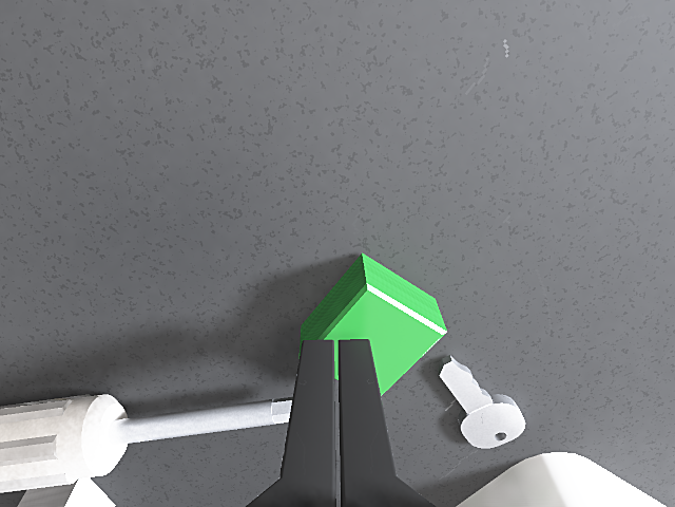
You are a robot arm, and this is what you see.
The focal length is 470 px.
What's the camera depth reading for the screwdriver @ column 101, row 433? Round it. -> about 13 centimetres
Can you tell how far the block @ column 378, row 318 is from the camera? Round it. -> about 11 centimetres
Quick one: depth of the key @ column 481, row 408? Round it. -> about 14 centimetres
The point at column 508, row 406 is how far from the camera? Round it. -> about 14 centimetres
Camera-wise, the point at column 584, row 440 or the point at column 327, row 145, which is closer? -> the point at column 327, row 145
